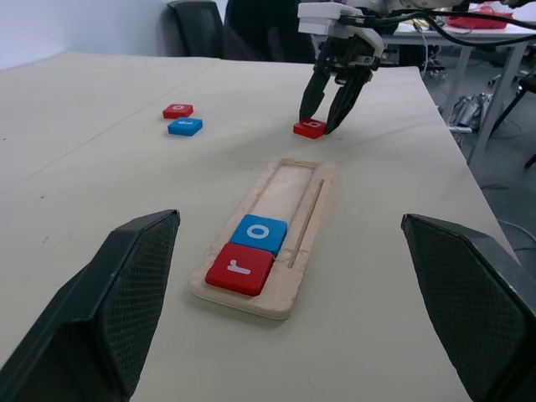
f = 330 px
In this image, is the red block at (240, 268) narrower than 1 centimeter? No
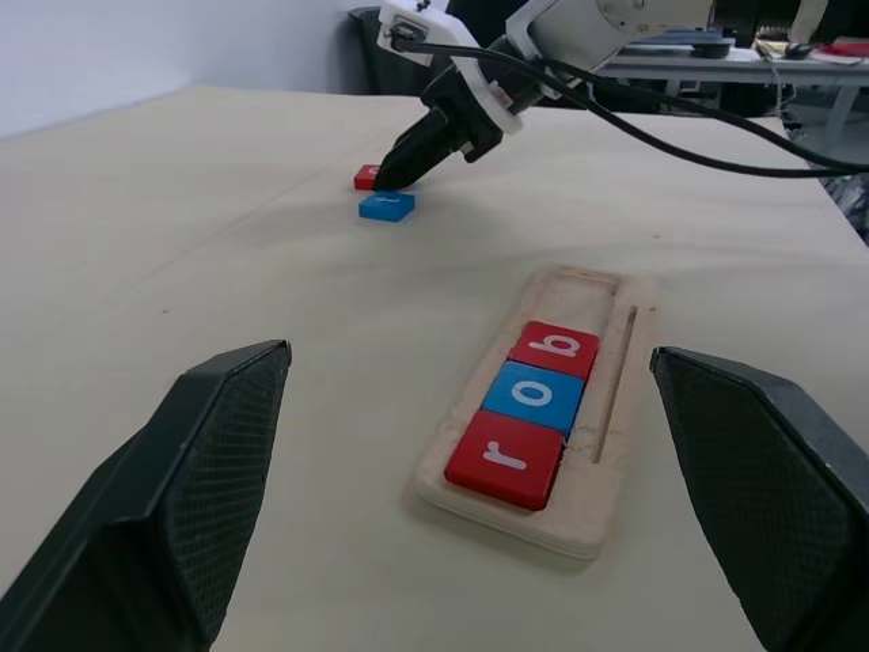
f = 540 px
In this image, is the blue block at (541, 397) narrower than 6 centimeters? Yes
